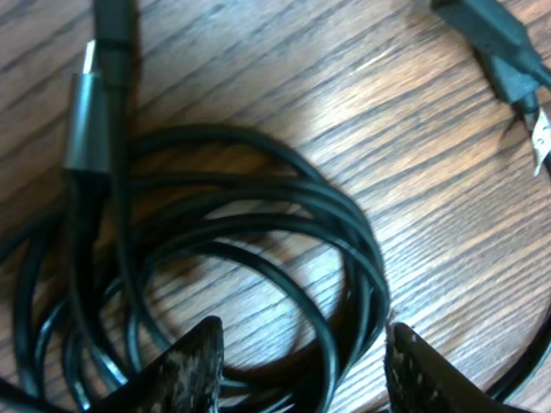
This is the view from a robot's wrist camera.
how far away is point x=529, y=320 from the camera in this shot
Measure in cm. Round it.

14

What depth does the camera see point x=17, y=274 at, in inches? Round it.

4

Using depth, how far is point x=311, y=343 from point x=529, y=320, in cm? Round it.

9

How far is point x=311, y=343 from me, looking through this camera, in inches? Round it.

5

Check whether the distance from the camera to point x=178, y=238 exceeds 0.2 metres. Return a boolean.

false

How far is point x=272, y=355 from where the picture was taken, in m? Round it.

0.12

